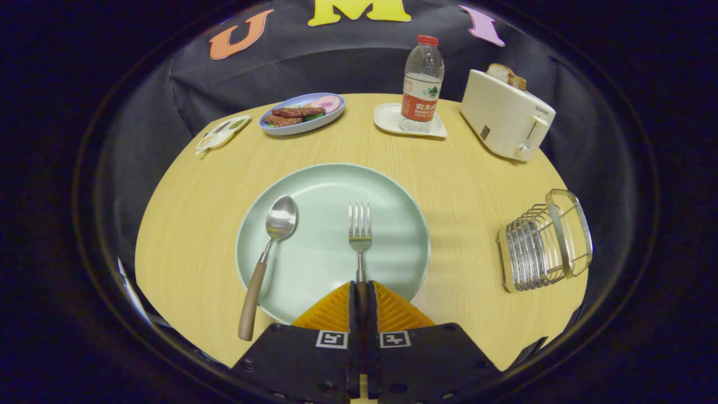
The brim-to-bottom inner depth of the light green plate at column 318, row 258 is 0.8 in.
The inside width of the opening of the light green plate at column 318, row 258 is 7.6 in.
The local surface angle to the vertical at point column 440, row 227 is 90°.
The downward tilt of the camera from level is 58°.
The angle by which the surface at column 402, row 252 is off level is 14°.
